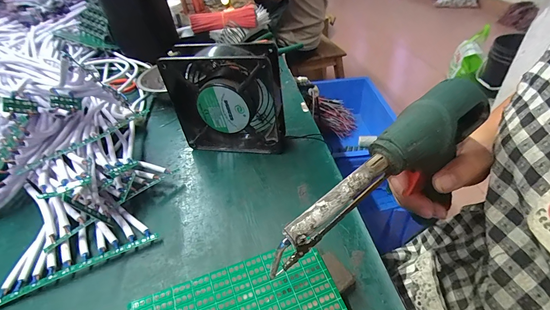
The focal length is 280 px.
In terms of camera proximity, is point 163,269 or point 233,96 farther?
point 233,96

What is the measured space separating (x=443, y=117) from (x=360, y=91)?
1089 mm

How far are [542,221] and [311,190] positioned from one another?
0.172 m

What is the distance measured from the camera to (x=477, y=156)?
21.8 centimetres

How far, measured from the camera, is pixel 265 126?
14.31 inches

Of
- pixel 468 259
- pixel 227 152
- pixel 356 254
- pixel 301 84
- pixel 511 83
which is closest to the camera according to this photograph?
pixel 356 254

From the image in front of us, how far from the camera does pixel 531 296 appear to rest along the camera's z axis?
6.98 inches

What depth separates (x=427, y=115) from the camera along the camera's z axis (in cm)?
18.8

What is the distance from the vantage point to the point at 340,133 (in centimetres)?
115.5

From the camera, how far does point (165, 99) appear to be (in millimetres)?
467

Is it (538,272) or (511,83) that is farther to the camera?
(511,83)

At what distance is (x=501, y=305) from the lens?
0.186m

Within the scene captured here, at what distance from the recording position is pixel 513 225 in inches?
7.49

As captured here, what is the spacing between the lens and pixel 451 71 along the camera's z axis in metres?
2.156

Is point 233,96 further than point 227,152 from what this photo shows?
No

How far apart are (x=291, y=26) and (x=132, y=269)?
1.132m

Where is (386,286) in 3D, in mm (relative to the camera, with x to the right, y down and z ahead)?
(83, 97, 209)

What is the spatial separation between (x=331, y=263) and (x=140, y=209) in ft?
0.647

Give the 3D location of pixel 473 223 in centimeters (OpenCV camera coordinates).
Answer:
(20.5, 7.0, 29.0)

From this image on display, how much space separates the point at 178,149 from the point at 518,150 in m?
0.335

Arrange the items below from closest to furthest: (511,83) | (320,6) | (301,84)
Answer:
(301,84)
(320,6)
(511,83)

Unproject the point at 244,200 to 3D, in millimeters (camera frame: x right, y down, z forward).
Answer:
(-31, 46, 284)

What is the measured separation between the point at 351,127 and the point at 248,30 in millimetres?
666
